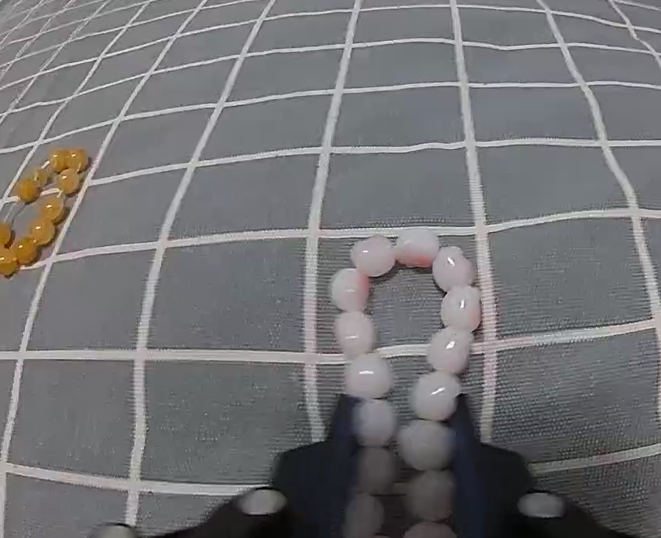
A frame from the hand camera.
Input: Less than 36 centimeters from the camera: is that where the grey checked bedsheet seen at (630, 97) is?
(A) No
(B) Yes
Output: B
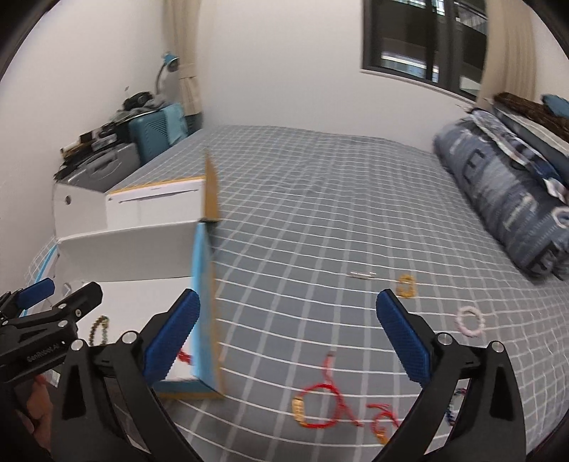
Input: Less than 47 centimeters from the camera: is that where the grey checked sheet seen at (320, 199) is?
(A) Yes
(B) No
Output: B
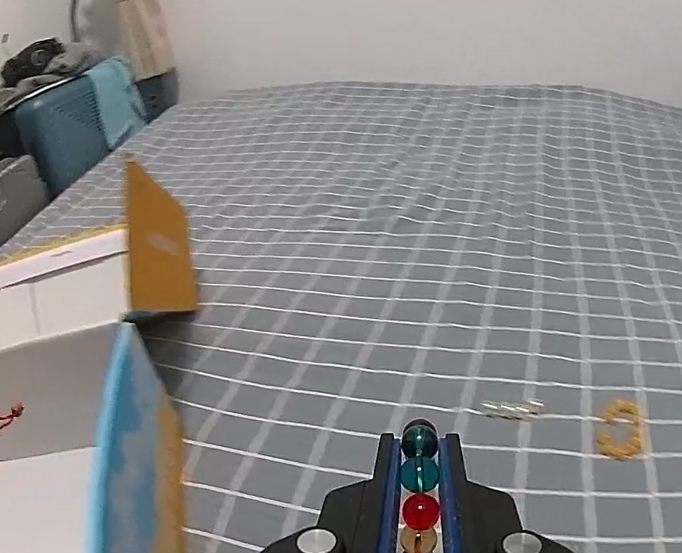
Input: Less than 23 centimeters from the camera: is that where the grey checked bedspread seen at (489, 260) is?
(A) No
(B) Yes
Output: A
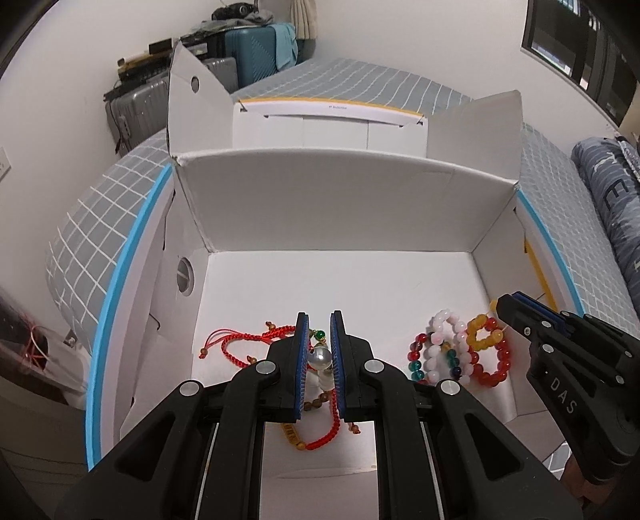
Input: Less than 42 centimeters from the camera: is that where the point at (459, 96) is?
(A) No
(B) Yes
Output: A
